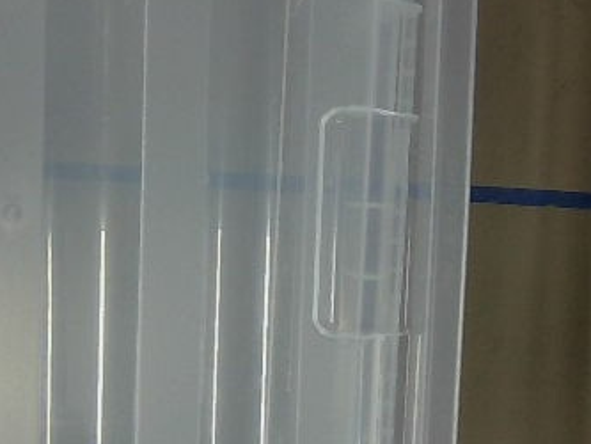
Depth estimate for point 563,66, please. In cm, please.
Around 48.5cm.
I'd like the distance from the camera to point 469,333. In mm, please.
Around 490mm.
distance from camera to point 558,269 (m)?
Around 0.489m.
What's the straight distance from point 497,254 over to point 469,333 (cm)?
Around 4.9cm.
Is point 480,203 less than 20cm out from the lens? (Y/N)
N.
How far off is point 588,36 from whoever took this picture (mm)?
Around 485mm.
